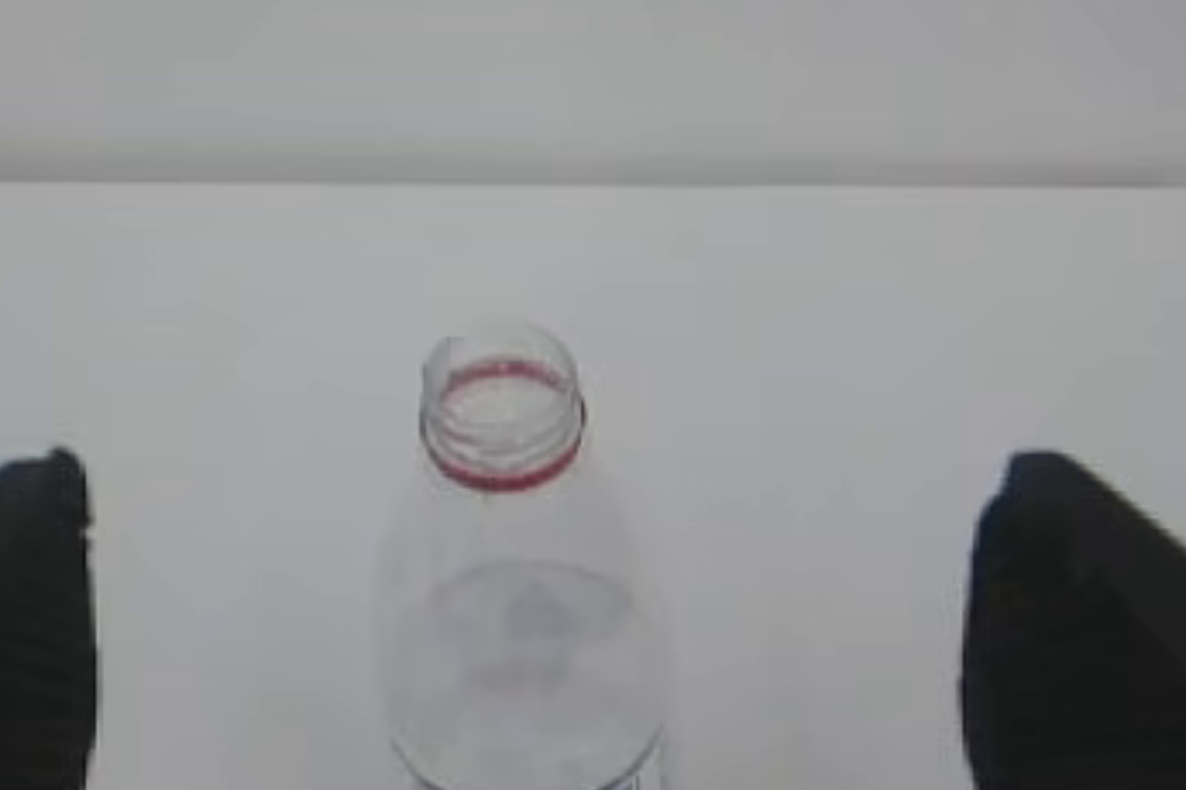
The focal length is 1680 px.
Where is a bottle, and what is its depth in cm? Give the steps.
Pixel: (527, 781)
Edges: (388, 681), (666, 672)
Size in the image = sqrt((666 - 388)^2 + (681 - 672)^2) = 278 px
Physical size ≈ 5.8 cm
Distance = focal length * physical size / size in the image = 1680 * 5.8 / 278 = 35.1 cm
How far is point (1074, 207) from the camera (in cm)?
64.1
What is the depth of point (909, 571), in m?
0.516
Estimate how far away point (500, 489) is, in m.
0.305
